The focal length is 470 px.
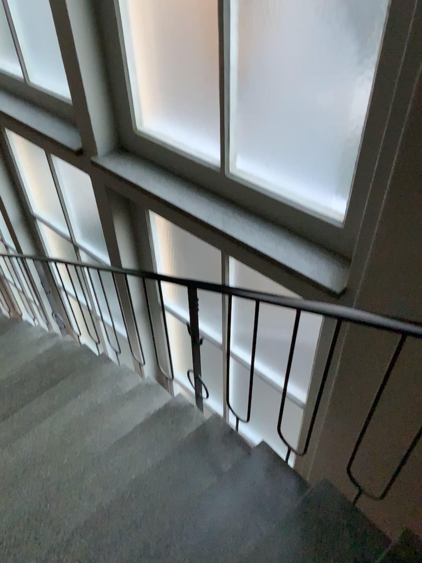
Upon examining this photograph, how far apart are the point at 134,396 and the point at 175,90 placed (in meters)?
1.82

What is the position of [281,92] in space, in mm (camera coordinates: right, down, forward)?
(254, -653, 1664)

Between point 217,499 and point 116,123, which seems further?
point 116,123

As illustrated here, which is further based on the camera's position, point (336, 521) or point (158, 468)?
point (158, 468)

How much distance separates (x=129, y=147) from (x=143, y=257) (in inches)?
29.2

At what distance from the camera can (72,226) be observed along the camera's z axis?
3.86 m

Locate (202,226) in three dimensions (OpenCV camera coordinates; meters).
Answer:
(-0.04, -0.22, 2.10)

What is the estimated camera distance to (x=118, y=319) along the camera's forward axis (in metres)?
3.06

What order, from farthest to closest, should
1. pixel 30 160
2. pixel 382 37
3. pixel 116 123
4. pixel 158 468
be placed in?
pixel 30 160 > pixel 116 123 > pixel 158 468 > pixel 382 37

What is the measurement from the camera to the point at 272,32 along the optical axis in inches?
61.7

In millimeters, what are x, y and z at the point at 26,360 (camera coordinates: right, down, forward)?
(-1588, 736, 4031)

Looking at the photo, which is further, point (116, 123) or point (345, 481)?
point (116, 123)

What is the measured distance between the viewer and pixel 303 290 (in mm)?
1867

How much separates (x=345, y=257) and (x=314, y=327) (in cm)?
51

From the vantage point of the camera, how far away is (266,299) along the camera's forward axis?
61.5 inches

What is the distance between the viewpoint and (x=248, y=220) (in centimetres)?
209

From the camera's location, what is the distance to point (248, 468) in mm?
1961

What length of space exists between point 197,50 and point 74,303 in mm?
2405

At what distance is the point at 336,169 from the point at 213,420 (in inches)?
56.0

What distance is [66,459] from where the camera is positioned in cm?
253

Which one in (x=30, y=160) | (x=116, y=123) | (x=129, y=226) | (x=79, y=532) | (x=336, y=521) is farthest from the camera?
(x=30, y=160)

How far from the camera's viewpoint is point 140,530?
1893mm

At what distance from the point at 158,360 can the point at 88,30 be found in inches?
72.7
